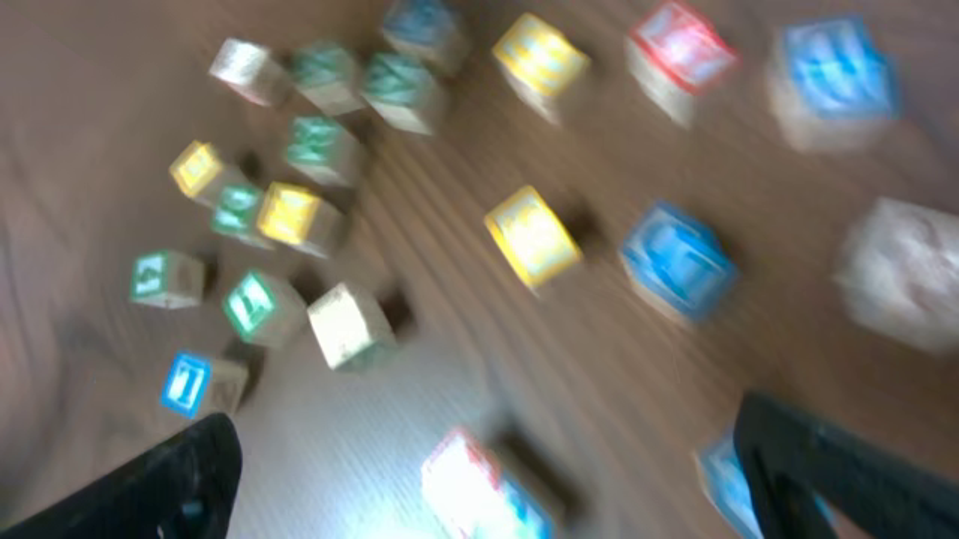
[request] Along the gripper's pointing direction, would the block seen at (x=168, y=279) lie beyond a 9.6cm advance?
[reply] yes
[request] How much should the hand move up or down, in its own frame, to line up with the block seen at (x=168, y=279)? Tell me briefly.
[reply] It's 6.5cm down.
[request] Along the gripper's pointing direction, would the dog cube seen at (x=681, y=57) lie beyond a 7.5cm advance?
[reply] yes
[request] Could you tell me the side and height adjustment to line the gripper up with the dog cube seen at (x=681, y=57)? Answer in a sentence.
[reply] The in-plane displacement between the gripper axis and the dog cube seen at (x=681, y=57) amounts to 9.6cm to the right and 6.7cm up.
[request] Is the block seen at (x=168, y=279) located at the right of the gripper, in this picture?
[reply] no
